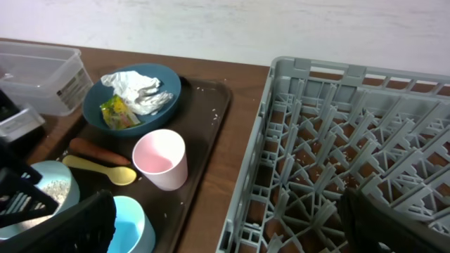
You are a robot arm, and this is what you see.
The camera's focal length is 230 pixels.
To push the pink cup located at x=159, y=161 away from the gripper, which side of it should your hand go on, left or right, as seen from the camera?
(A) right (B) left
(A) right

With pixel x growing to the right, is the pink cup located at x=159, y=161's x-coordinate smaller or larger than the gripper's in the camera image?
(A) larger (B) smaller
(B) smaller

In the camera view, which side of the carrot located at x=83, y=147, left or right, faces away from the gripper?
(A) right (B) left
(B) left

